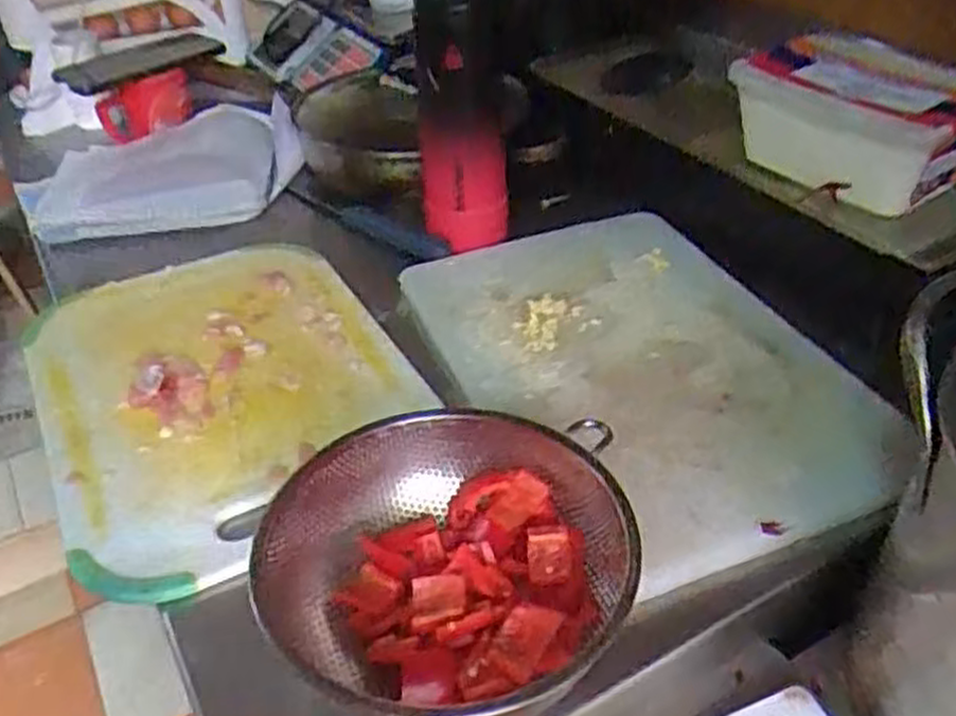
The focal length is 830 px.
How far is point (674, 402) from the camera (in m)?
0.603
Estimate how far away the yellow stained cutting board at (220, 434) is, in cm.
61.5
